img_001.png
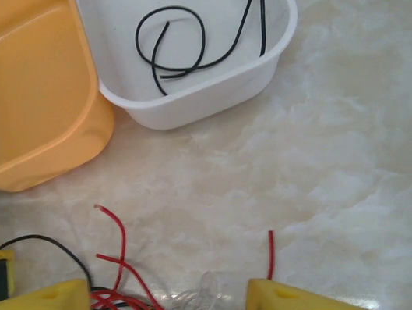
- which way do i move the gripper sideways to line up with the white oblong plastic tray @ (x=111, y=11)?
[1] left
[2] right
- 1
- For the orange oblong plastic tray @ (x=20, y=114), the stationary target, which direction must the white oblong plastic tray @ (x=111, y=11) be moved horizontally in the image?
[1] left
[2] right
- 1
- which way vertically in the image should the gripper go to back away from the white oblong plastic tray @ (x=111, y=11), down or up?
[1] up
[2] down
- 2
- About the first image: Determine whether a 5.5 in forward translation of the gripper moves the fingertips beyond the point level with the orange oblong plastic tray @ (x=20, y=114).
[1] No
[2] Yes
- 1
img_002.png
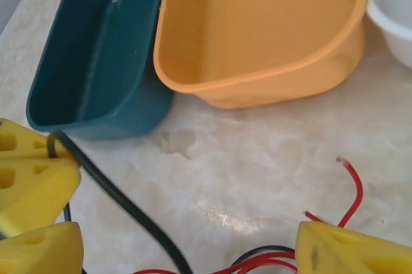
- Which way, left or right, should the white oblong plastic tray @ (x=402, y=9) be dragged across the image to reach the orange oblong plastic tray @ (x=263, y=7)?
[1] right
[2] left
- 2
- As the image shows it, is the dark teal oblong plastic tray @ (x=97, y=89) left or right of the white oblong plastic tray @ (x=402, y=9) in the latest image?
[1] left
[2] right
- 1
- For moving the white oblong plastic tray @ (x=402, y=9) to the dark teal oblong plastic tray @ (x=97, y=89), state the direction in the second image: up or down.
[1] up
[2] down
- 2
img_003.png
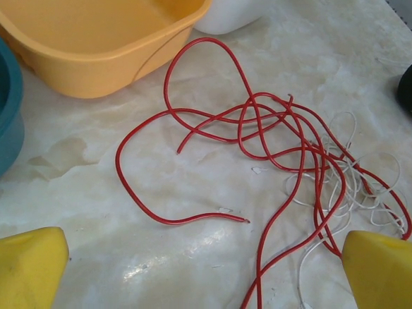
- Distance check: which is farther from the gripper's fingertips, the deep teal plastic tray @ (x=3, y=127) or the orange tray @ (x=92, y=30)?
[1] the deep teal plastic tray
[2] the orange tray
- 2
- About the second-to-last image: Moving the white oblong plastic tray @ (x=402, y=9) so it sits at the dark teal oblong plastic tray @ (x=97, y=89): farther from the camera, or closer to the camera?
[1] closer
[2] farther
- 2
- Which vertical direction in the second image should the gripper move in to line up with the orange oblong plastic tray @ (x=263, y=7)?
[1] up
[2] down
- 1
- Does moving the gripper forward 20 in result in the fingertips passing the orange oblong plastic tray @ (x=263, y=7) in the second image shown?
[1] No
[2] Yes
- 2
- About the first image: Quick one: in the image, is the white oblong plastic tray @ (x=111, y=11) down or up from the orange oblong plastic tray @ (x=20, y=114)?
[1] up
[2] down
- 1
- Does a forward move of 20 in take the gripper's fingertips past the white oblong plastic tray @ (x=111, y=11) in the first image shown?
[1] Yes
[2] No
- 1
